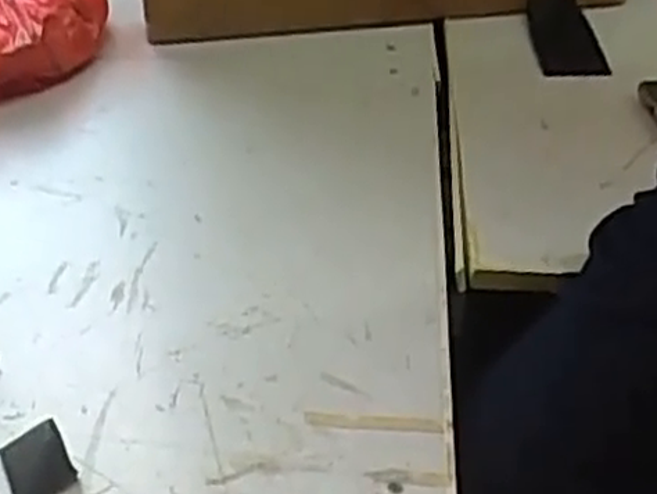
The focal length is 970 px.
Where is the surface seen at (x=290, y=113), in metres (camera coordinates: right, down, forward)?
(-0.034, -0.113, 0.838)

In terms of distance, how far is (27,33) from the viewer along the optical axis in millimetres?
813

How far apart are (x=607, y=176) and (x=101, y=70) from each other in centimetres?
43.9

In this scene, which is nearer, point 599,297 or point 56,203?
point 599,297

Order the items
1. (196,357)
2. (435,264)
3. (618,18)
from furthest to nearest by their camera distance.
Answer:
(618,18) > (435,264) > (196,357)

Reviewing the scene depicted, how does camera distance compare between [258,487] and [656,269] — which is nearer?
[258,487]

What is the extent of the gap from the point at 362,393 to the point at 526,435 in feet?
0.319

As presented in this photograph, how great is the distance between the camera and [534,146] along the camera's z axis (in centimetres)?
76.7

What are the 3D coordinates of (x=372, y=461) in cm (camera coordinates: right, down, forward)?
(2.3, 11.6, 52.5)

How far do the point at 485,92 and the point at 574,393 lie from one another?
32.1cm

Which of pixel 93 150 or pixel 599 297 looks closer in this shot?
pixel 599 297

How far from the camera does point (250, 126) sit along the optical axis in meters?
0.811

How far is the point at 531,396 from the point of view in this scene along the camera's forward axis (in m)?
0.585

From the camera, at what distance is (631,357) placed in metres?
0.581

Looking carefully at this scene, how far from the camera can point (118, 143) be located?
0.766 m

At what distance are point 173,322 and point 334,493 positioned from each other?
161mm

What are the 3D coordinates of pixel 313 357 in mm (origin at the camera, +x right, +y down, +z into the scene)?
(-9, 67, 586)

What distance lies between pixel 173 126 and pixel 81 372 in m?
0.284

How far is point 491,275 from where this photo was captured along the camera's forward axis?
0.650 metres

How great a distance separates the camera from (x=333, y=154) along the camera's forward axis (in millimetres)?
787

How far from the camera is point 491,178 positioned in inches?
28.31

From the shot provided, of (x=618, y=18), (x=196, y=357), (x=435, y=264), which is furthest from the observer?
(x=618, y=18)

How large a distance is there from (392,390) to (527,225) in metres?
0.170
